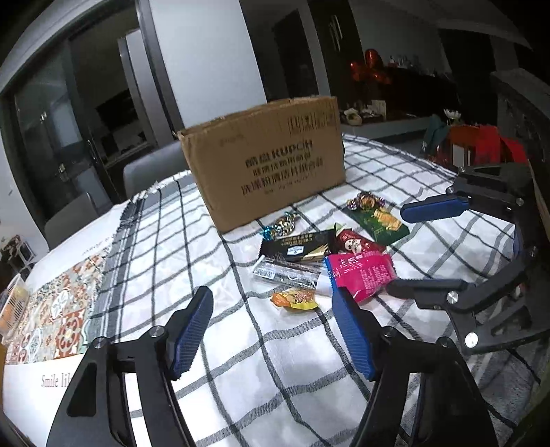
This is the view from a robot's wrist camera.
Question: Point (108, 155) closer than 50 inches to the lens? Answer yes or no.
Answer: No

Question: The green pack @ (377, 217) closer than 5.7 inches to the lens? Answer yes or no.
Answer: No

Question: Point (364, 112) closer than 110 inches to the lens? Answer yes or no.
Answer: Yes

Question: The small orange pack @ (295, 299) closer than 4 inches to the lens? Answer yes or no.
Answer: No

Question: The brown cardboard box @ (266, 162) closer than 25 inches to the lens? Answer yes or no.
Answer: Yes

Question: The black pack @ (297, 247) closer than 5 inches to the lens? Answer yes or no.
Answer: No

